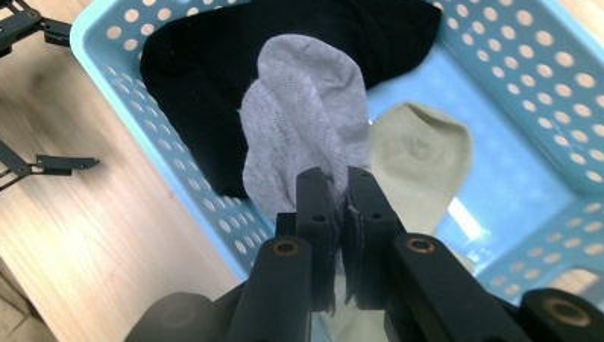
Input: Quick one: depth of the black garment at (211,76), in centimeters? Reply in plain English.
Output: Depth: 25.3 cm.
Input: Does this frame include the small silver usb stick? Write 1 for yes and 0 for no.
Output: 0
Input: In the actual world, the surface at (173,250) is how far from the surface at (506,110), in centimeters? Reply in plain English.
Output: It comes to 27.1 cm.
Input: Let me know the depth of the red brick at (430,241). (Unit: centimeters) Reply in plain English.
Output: No red brick in view, so I can't say.
Input: Along the viewing direction, how far away is the surface at (568,34), in centimeters? Reply in plain English.
Output: I'd say 16.2 cm.
